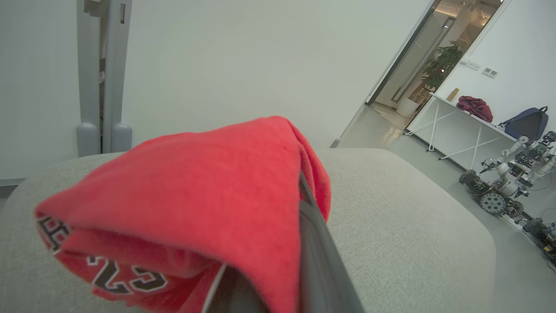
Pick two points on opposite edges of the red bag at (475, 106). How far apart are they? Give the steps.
Physical span ≈ 43.8 cm
Edge pixels: (459, 98), (491, 114)
Span in pixels = √((491 - 459)² + (114 - 98)²) = 36 px
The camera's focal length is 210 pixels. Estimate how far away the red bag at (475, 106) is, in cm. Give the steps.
Depth = focal length · physical span / span in pixels = 210 · 43.8 / 36 = 255.5 cm
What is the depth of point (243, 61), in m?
0.574
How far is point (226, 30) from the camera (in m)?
0.502
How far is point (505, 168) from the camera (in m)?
1.930
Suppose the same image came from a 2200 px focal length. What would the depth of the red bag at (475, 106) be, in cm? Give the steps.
Depth = focal length · physical span / span in pixels = 2200 · 43.8 / 36 = 2676.7 cm
